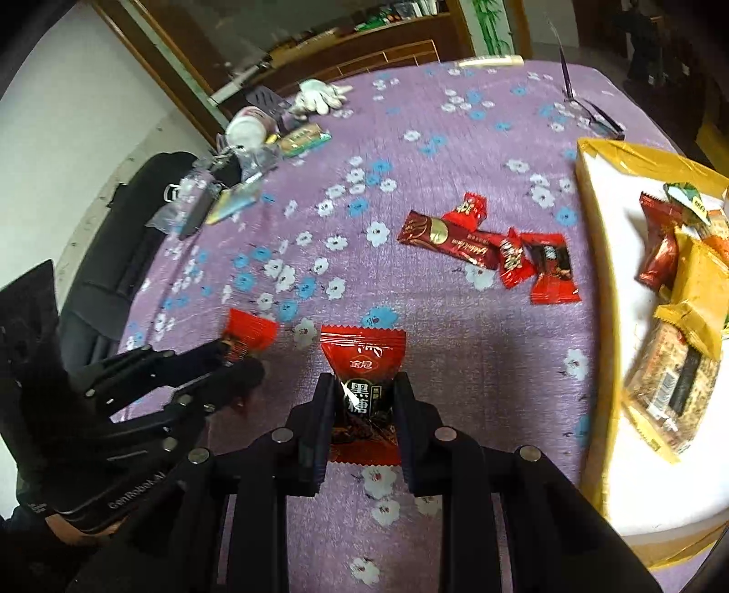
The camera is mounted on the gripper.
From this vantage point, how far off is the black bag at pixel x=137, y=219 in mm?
Roughly 957mm.
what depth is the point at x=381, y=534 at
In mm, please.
Somewhere near 133mm.
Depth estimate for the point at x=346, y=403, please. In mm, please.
Depth: 113mm.
